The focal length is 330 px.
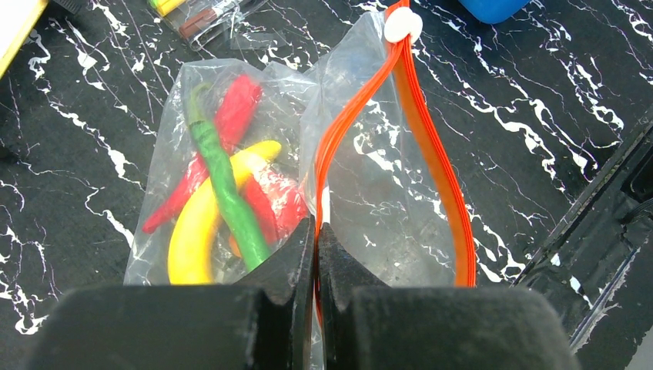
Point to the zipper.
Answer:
(430, 146)

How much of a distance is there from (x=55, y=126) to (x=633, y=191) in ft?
1.985

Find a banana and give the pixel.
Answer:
[192,227]

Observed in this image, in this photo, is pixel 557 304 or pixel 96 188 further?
pixel 557 304

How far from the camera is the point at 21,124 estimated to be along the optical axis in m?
0.297

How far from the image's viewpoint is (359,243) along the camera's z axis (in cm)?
31.7

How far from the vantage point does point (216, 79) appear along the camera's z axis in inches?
13.06

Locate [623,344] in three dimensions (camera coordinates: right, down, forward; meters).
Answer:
(0.303, 0.157, 0.330)

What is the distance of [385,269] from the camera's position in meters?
0.314

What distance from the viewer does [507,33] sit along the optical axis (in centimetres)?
40.3

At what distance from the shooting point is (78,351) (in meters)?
0.030

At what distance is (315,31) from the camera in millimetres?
364

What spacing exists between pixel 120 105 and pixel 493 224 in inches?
15.24

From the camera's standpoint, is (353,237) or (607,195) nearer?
(353,237)

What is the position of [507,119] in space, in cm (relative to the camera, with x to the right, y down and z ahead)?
(21.1, -7.7, 37.3)

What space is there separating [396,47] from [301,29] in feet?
0.808

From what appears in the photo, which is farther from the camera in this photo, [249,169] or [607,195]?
[607,195]

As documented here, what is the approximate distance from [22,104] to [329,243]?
0.347 metres

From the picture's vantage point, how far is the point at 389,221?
32.6 cm
